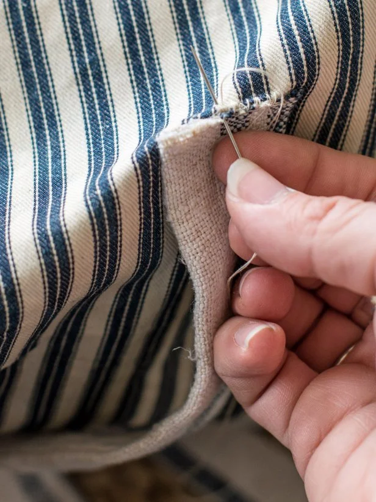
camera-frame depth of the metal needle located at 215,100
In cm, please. 17.1 cm
